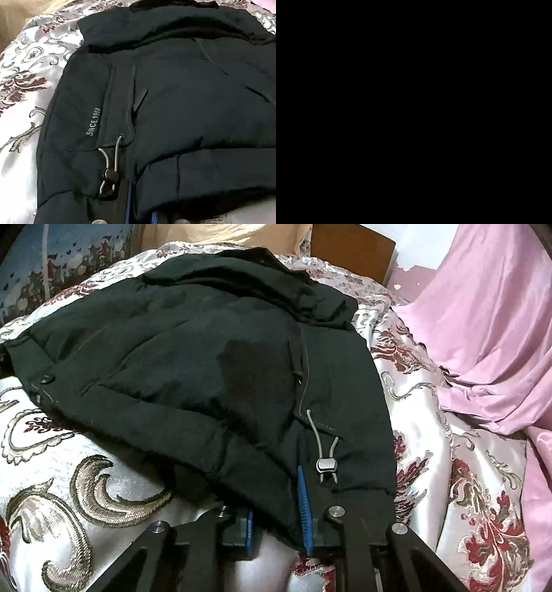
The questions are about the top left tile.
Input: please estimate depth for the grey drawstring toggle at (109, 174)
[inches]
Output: 5.1 in
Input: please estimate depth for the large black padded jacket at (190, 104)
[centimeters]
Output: 16.2 cm
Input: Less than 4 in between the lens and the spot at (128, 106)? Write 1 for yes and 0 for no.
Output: 0
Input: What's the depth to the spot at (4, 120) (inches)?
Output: 8.9 in
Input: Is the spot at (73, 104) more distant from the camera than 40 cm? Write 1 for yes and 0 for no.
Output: 0
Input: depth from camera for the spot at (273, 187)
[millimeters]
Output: 98 mm
